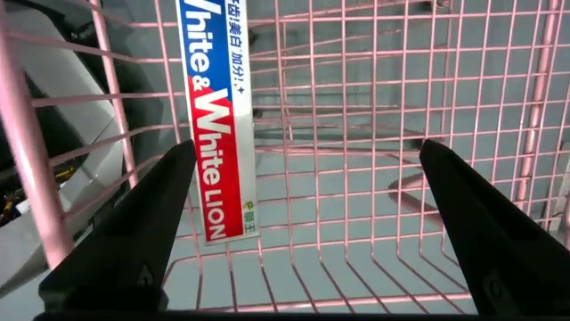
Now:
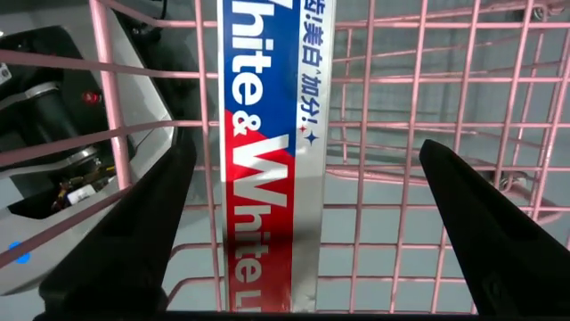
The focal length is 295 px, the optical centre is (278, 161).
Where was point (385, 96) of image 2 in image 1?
[319, 81]
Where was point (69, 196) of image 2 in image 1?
[18, 207]
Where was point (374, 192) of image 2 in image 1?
[320, 168]
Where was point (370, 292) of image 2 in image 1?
[327, 257]
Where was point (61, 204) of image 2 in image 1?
[9, 216]
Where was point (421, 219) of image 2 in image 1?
[362, 187]
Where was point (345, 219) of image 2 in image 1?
[297, 196]
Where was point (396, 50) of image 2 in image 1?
[325, 40]
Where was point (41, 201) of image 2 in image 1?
out of view
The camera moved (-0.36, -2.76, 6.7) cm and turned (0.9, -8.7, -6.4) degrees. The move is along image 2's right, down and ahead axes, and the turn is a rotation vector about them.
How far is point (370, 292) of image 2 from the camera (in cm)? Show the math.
Same point in image 1: (327, 257)
Lens distortion: small
Corrected for the turn = (327, 257) rotated by (-0.9, 8.7, 6.4) degrees = (363, 273)
Shift in y = 273 - 292 = -19 px
Pixels from centre = 273 - 161 = 112 px
Depth = (focal length · move down - pixels from centre · move ahead) / shift = (295 · (-2.76) - 112 · 6.7) / (-19) = (-814.2 - 750.4) / (-19) = -1564.6 / (-19) = 82.3 cm
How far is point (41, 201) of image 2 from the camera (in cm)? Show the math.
Same point in image 1: out of view, so can't triangulate
Depth ≈ 72.6 cm
